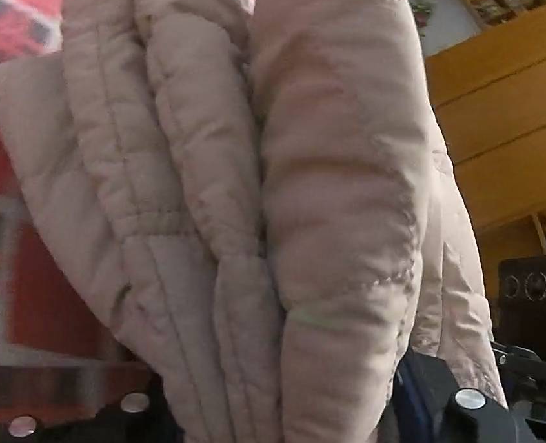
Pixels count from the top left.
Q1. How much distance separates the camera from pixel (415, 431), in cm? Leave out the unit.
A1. 7.2

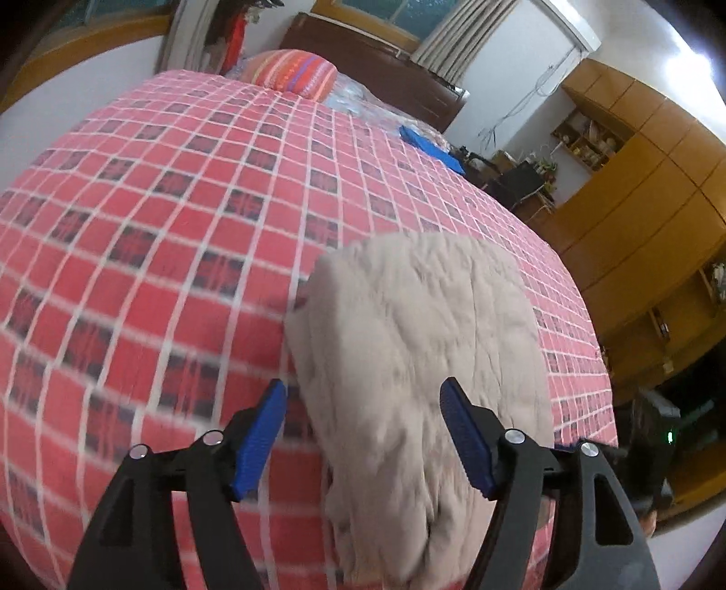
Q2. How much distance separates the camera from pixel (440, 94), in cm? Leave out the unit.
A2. 194.4

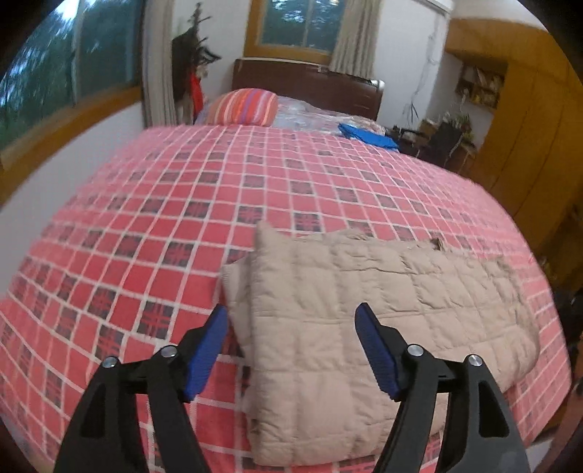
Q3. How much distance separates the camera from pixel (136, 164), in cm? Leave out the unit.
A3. 42.9

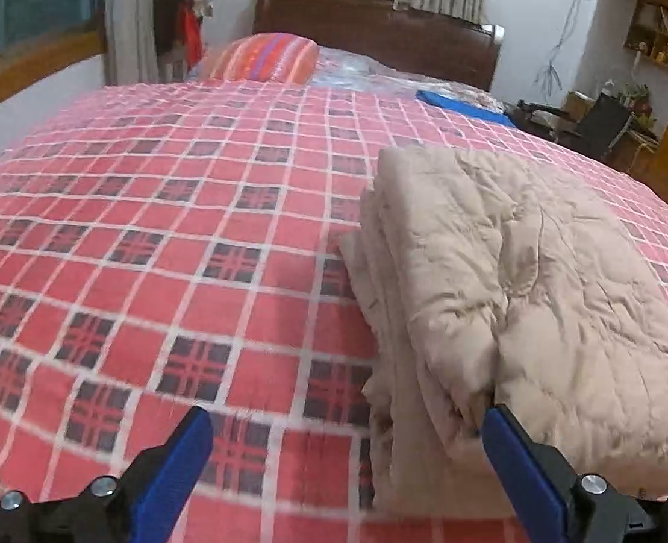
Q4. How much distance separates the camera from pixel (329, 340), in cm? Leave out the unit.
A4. 23.7

